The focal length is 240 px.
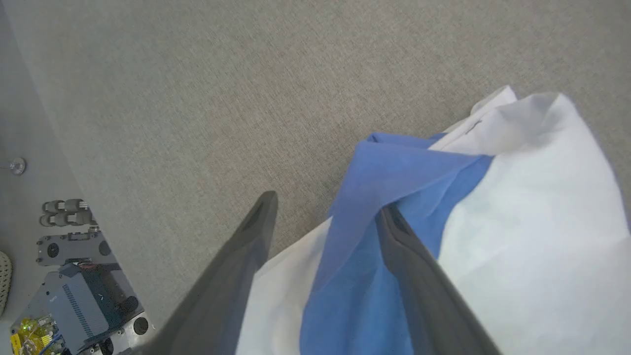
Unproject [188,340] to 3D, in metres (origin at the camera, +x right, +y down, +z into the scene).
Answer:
(-0.028, 0.035, 0.052)

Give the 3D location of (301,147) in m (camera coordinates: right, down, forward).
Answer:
(-0.009, -0.019, 0.156)

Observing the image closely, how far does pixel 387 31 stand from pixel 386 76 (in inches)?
1.30

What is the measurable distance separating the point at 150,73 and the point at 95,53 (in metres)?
0.058

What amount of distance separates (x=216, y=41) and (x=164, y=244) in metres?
0.146

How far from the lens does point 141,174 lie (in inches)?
6.54

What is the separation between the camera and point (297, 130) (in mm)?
157

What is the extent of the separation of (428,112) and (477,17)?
0.267ft

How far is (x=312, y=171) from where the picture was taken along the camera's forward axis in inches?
6.03

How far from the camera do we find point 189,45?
17.4 cm

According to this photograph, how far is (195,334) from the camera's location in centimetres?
5.3

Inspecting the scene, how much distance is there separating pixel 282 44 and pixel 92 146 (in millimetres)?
159

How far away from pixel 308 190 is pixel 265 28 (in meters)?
0.119

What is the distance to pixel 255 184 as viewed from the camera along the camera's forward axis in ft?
0.511

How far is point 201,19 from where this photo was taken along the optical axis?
0.176 m

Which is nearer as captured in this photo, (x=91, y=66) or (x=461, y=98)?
(x=461, y=98)

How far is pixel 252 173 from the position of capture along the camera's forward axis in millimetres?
157

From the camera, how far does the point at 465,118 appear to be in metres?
0.152

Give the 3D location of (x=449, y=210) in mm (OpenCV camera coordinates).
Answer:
(73, 18, 132)
